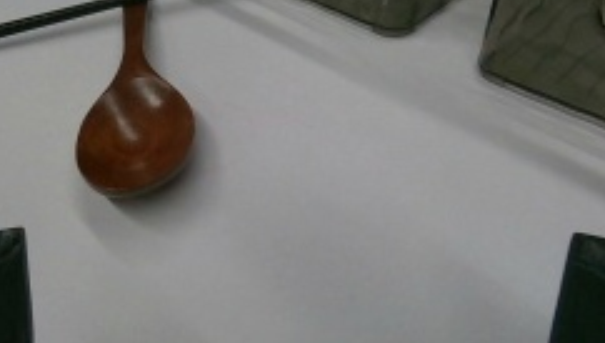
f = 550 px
the spoon @ [133, 123] distance to camera: 7 inches
lens-to-point [436, 81] distance: 8 inches
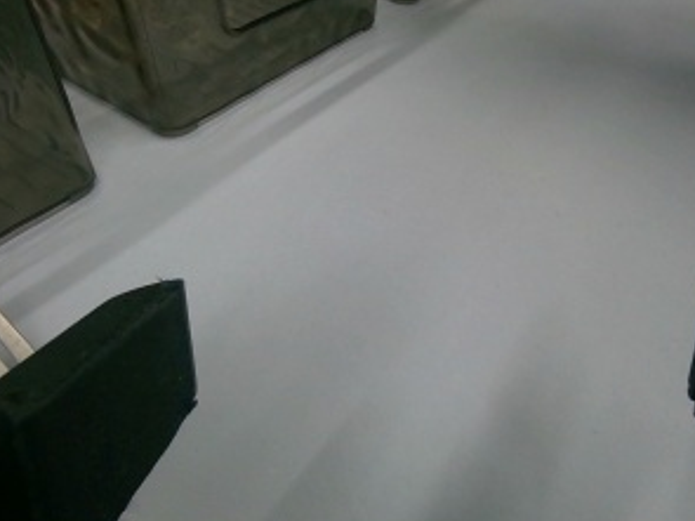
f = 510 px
point [679, 291] distance to camera: 7 inches
lens-to-point [128, 10] distance: 7 inches
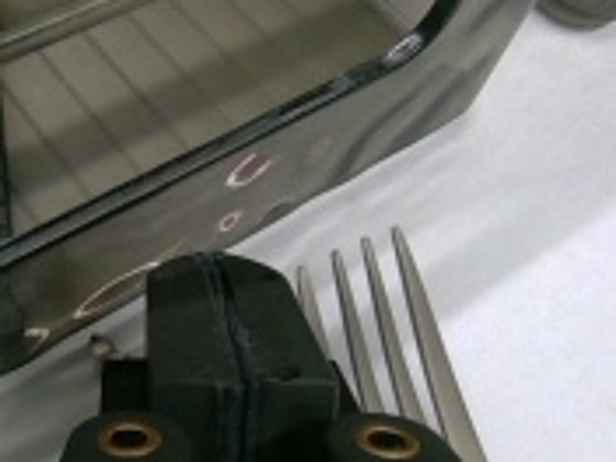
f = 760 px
the fork @ [383, 334] distance to camera: 5 inches
lens-to-point [572, 29] distance: 7 inches
